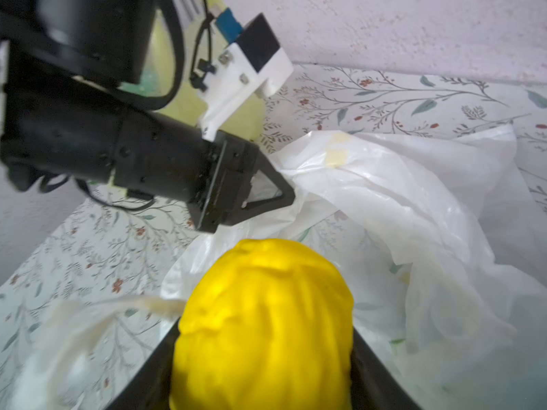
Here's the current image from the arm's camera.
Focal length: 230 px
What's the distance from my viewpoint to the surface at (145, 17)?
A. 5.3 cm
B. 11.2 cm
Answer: B
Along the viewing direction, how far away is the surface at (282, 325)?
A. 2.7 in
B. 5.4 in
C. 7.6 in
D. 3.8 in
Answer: A
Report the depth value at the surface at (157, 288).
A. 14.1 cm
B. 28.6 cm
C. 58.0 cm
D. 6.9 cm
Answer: B
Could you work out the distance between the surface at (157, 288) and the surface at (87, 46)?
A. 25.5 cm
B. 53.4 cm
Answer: A
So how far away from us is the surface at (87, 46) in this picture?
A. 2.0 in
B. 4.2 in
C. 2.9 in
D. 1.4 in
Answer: B
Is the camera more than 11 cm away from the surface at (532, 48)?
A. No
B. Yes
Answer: B
